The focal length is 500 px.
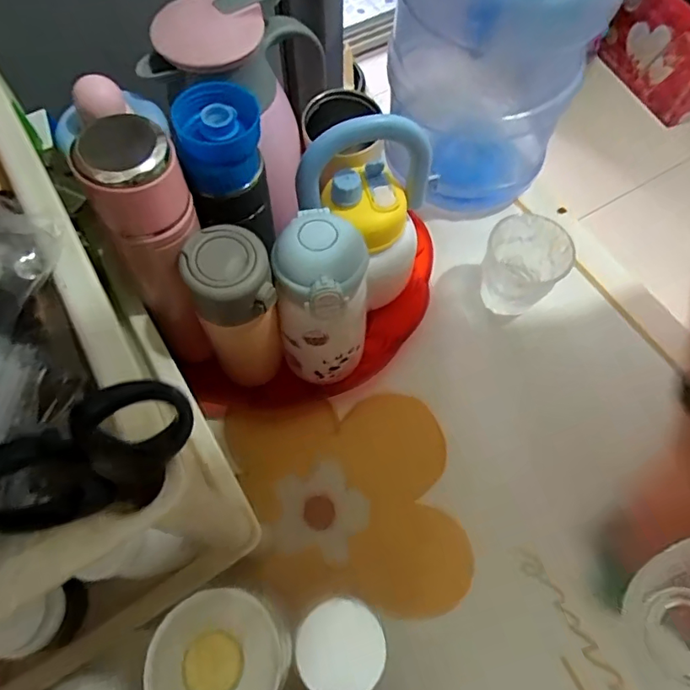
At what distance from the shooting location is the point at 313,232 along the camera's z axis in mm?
367

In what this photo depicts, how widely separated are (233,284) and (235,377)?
0.179m

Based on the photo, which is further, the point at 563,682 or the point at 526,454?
the point at 526,454

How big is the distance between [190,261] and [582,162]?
45.85 inches

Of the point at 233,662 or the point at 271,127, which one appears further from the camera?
the point at 271,127

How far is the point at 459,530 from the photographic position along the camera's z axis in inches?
18.26

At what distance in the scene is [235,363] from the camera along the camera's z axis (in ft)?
1.623

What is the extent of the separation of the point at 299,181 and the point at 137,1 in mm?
406

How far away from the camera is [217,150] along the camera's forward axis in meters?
0.341

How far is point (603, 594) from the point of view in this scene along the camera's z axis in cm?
42.9

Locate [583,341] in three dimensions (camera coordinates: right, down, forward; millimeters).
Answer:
(248, -4, 525)

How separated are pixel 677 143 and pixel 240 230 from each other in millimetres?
1285

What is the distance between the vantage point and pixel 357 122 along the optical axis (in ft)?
1.270

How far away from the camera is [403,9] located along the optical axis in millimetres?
522

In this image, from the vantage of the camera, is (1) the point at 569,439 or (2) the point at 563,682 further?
(1) the point at 569,439

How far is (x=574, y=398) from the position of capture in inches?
19.67

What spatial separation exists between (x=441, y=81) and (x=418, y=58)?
0.049 m

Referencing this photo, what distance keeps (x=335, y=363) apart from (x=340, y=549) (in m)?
0.168

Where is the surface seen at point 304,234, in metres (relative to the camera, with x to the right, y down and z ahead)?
(-0.029, -0.080, 0.365)

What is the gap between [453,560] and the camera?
451 mm

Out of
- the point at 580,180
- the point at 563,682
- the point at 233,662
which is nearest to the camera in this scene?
the point at 233,662

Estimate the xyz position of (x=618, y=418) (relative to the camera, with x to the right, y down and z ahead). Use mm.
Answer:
(259, 70, 477)

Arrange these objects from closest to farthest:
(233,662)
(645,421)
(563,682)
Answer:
1. (233,662)
2. (563,682)
3. (645,421)
